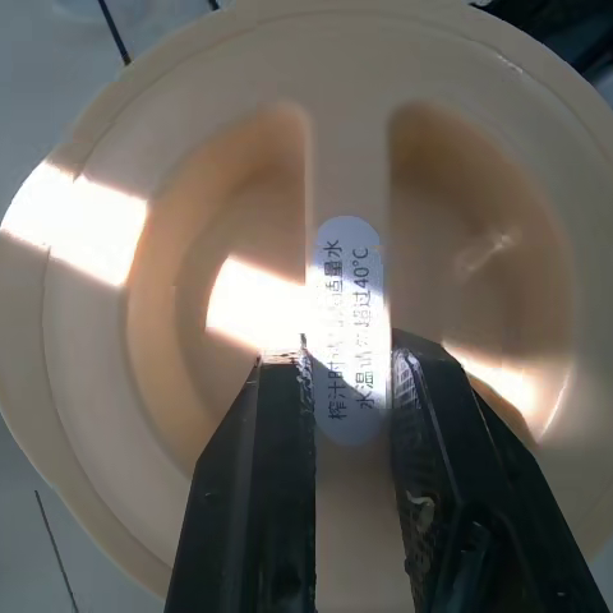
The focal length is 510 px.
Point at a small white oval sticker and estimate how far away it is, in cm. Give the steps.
Pixel: (348, 330)
Opposite edges: (348, 216), (348, 445)
Apparent size = 445 - 216 = 229 px
Physical size ≈ 4.2 cm
Depth = focal length * physical size / apparent size = 510 * 4.2 / 229 = 9.4 cm
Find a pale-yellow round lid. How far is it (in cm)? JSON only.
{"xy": [144, 319], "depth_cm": 10.6}
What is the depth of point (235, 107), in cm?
10.4
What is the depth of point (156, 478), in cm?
9.6
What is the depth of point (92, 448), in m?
0.098
